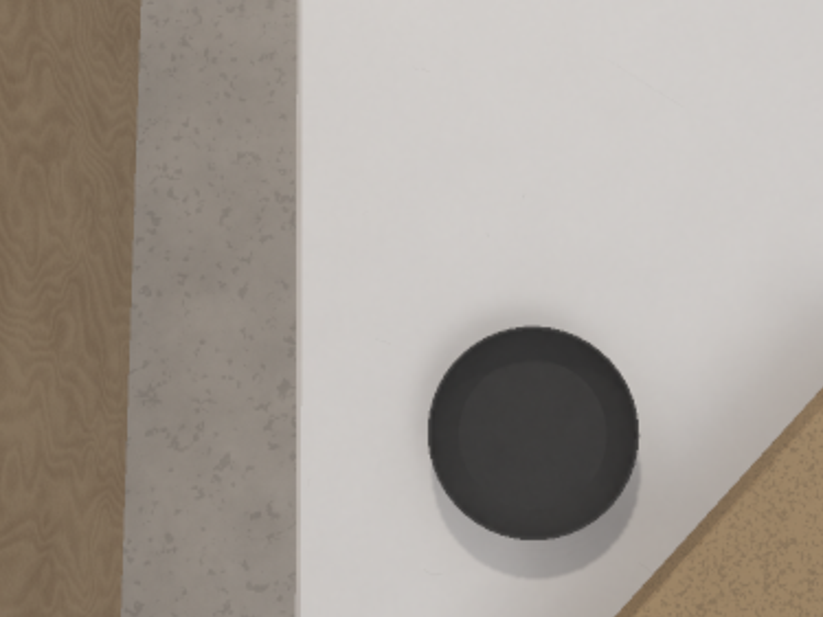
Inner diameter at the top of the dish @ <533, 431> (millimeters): 65
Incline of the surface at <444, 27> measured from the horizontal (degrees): 0
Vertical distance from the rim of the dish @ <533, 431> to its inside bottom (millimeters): 10
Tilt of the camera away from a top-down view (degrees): 10
